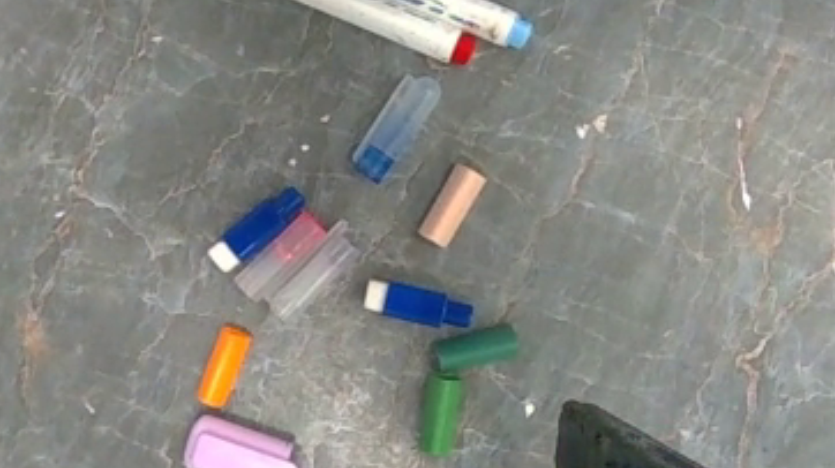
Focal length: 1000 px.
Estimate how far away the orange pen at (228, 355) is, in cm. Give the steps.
Actual span: about 3.2 cm
Edge pixels: (209, 404), (239, 329)
Span in the image = sqrt((239 - 209)^2 + (404 - 329)^2) = 81 px
Distance from the camera = focal length * actual span / span in the image = 1000 * 3.2 / 81 = 39.5 cm
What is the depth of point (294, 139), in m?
0.386
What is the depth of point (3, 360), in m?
0.411
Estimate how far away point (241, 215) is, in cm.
39.1
